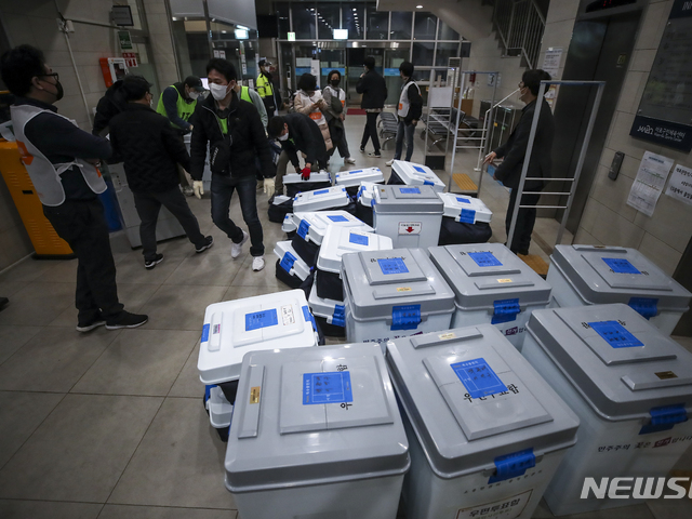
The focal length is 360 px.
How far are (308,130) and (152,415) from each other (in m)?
3.21

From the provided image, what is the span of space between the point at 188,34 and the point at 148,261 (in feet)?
15.8

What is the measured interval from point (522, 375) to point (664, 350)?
1.96 ft

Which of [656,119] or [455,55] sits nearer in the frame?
[656,119]

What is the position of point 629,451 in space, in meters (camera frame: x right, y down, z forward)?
(1.06, 0.72, 1.32)

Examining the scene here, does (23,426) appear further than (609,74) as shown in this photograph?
No

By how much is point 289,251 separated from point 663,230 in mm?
2753

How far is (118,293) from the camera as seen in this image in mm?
3062

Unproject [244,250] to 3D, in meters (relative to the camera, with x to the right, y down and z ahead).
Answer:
(-1.04, -0.09, 3.71)

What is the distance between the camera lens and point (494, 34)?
7.80 meters

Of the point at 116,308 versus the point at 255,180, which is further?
the point at 255,180

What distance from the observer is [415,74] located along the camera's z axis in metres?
12.9

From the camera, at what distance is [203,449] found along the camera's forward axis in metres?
1.83

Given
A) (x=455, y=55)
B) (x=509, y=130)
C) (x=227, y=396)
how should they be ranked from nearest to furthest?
(x=227, y=396)
(x=509, y=130)
(x=455, y=55)

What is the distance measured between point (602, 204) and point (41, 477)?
427 cm

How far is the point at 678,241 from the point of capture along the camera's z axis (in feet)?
7.81

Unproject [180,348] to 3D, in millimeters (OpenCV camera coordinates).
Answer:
(-1124, 606, 2458)

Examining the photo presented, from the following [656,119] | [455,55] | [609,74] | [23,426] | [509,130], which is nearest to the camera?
[23,426]

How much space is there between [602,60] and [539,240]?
1.85 meters

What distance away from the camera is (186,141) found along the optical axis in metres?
5.10

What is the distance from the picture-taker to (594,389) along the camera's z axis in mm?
1214

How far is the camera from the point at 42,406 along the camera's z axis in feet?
6.83

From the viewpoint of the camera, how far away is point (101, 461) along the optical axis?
1.79 meters
